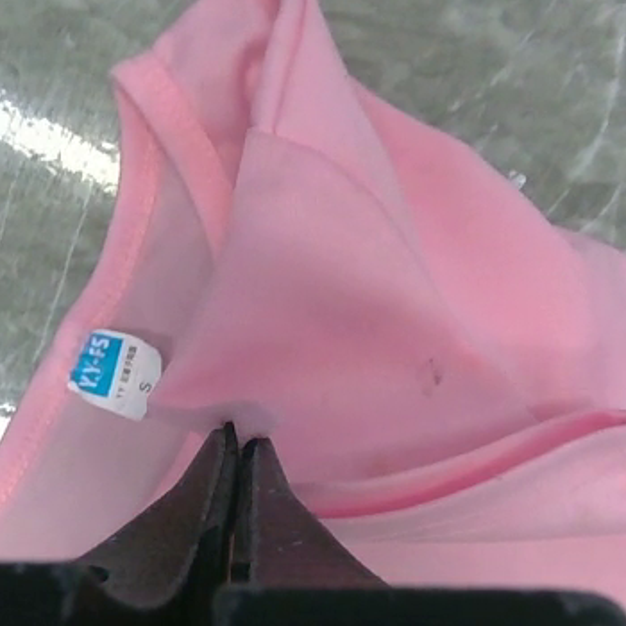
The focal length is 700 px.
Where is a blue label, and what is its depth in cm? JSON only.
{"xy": [93, 371], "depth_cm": 23.1}
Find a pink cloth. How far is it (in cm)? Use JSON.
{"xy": [499, 406], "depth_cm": 23.4}
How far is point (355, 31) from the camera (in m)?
0.234
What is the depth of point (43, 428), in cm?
23.5
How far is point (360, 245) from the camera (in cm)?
20.7
